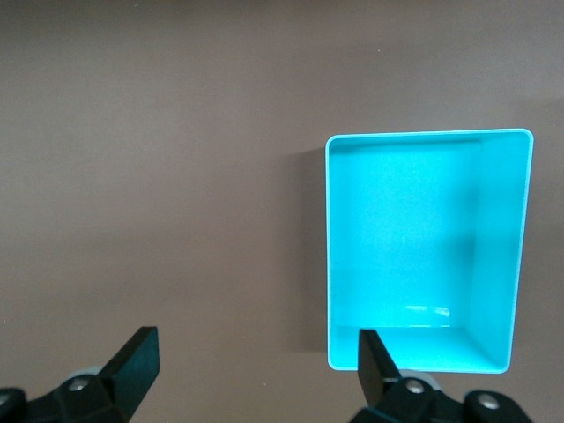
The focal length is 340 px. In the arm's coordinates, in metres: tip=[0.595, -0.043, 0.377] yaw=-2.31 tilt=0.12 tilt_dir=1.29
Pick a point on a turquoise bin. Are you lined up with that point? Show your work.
Turquoise bin: at (426, 206)
Spot straight below the gripper: (300, 210)
Error right in the picture ≈ 0.190 m
Error up in the picture ≈ 0.007 m
Picture right, in the arm's axes = (cos(yaw), sin(yaw)) = (cos(-2.31), sin(-2.31)) = (-0.674, -0.739)
Picture up, in the arm's axes = (-sin(yaw), cos(yaw)) = (0.739, -0.674)
Move = error right × picture right + error up × picture up = 0.190 × (-0.674, -0.739) + 0.007 × (0.739, -0.674) = (-0.123, -0.145) m
Target = tip + move = (0.595, -0.043) + (-0.123, -0.145) = (0.472, -0.188) m
Length of the move = √((-0.123)² + (-0.145)²) = 0.190 m
Lined up (within 0.02 m)? 0.190 ≥ 0.02, so no
